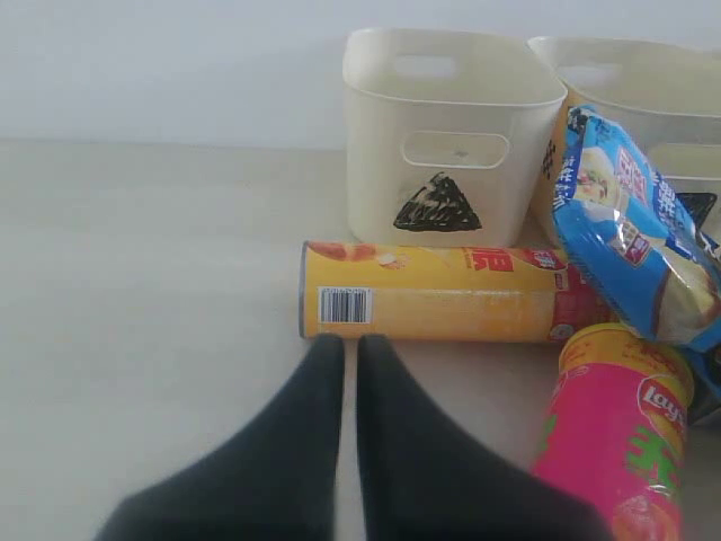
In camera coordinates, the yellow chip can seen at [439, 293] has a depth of 338 millimeters.
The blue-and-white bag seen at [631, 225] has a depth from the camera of 262 millimeters.
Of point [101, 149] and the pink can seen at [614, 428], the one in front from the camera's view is the pink can seen at [614, 428].
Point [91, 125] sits 652 millimeters from the camera.
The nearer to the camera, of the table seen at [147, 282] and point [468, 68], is the table seen at [147, 282].
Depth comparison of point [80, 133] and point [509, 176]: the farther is point [80, 133].
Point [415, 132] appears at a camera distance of 413 millimeters.
